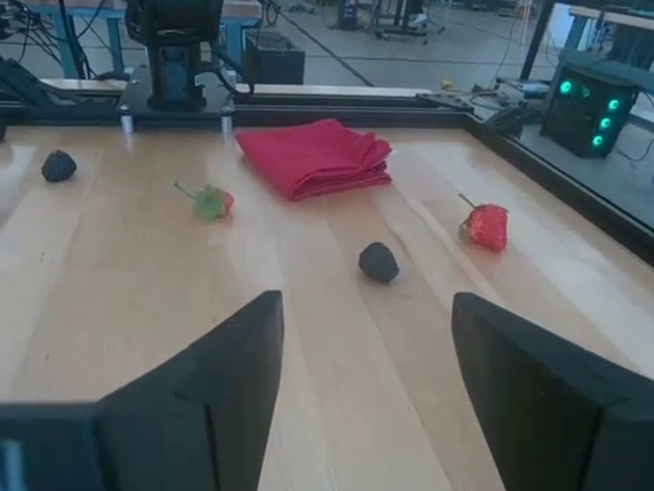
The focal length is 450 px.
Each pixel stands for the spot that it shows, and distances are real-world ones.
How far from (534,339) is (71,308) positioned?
0.26 metres

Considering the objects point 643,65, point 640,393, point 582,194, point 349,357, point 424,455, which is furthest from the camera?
point 643,65

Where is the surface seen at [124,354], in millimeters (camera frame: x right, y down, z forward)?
(-107, 57, 233)

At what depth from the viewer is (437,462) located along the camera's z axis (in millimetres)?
207

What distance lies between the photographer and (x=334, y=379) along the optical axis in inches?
9.34

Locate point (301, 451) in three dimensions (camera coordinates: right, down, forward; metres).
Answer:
(-0.012, 0.094, 0.206)

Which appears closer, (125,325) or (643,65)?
(125,325)

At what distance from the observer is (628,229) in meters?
0.37

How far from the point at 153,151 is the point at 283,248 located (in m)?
0.21

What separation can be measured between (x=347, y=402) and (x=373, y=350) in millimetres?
39

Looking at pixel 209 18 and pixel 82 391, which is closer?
pixel 82 391

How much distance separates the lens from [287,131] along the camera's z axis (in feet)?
1.54

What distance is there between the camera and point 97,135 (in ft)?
1.54

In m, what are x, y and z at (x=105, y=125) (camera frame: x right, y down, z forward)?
(-0.246, -0.133, 0.494)

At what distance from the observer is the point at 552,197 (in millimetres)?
440

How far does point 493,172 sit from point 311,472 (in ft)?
1.25

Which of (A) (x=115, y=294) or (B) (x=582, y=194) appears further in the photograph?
(B) (x=582, y=194)

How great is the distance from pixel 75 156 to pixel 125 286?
21.6cm

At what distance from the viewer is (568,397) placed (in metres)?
0.06

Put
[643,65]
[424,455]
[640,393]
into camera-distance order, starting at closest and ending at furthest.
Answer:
[640,393] → [424,455] → [643,65]

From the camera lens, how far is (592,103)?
2810mm

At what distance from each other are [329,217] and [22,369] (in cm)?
23.3

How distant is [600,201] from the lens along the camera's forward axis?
0.40 m
